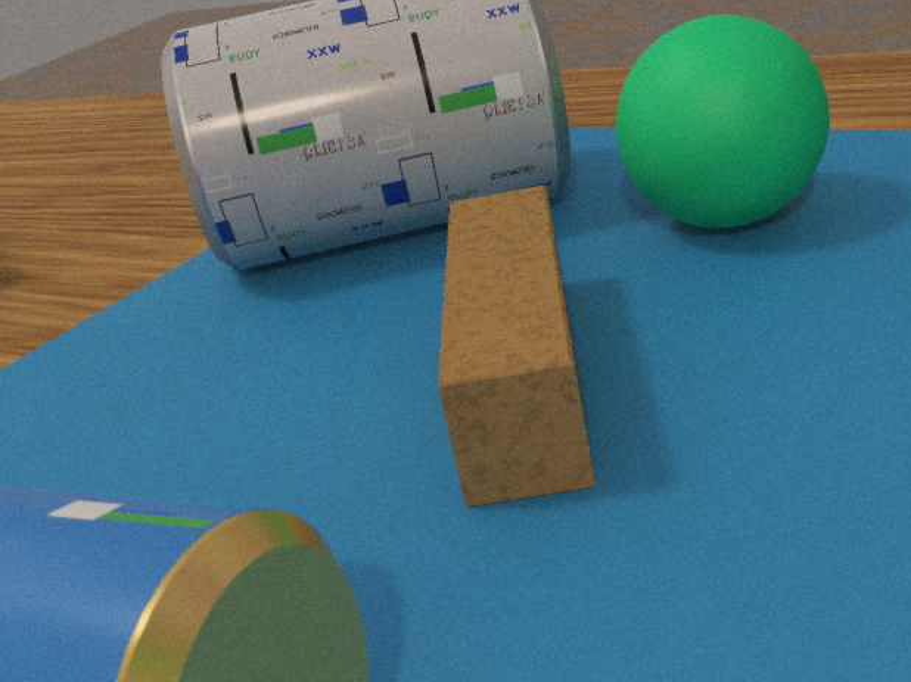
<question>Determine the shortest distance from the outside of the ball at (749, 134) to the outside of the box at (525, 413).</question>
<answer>0.027 m</answer>
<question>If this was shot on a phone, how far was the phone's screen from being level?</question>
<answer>64 deg</answer>
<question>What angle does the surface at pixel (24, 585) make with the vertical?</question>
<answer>76 deg</answer>
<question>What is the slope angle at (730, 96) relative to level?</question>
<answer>62 deg</answer>
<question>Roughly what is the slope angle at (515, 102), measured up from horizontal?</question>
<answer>85 deg</answer>
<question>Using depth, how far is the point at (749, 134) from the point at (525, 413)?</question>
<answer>0.114 m</answer>
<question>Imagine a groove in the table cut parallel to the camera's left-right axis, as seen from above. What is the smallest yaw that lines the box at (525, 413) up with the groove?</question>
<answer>89 deg</answer>
